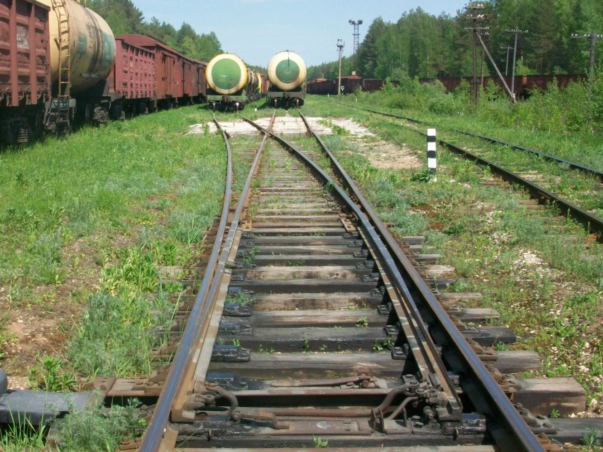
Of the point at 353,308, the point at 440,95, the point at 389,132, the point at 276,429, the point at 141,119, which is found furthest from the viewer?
the point at 440,95

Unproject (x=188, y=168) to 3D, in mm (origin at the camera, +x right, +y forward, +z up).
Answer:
(-2076, 13177, 1052)

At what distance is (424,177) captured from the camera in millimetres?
11922

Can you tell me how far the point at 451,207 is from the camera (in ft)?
32.0

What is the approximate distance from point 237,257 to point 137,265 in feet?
2.97

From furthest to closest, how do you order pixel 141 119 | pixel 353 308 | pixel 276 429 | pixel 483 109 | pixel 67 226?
pixel 483 109 → pixel 141 119 → pixel 67 226 → pixel 353 308 → pixel 276 429

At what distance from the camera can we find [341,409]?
3817 millimetres

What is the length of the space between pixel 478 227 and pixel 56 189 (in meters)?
5.45

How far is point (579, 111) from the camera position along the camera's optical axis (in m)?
22.6

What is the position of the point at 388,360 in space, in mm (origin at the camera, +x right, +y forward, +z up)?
(510, 4372, -794)

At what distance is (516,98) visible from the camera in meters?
47.5

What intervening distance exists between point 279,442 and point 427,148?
32.9ft

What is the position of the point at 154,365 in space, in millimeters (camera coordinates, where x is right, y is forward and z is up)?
(-889, 4381, -843)

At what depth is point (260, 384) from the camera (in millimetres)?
4052

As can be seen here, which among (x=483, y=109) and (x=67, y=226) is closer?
(x=67, y=226)

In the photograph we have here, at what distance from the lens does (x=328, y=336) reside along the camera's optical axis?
186 inches

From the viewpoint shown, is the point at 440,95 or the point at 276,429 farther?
the point at 440,95

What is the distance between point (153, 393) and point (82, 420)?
0.46 metres

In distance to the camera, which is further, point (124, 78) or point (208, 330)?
point (124, 78)

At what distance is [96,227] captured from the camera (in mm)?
7913

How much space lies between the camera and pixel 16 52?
42.0ft

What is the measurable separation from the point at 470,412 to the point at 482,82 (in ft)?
150

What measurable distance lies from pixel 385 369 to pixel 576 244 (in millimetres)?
4143
